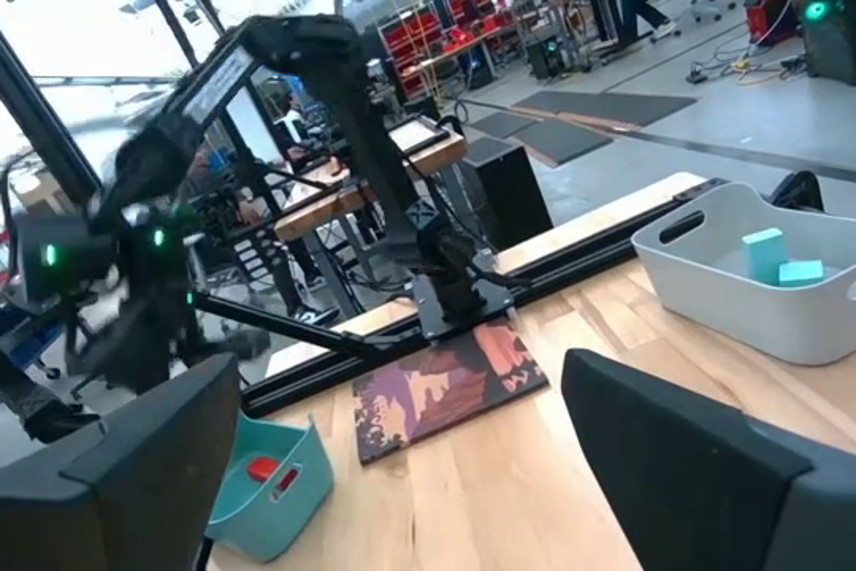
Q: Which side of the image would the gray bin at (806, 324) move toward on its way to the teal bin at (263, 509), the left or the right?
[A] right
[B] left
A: B
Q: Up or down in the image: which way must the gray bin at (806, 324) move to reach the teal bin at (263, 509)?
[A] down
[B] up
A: A
